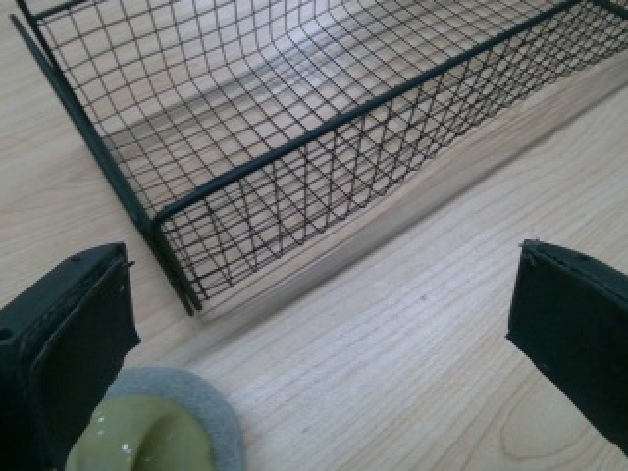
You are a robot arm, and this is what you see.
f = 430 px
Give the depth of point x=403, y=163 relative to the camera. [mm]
about 245 mm
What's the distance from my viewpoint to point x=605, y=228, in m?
about 0.229 m
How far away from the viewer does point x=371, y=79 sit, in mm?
about 284 mm
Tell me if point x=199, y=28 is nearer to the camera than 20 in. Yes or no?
yes
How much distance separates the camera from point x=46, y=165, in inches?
about 9.6 in
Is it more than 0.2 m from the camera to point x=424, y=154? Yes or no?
yes
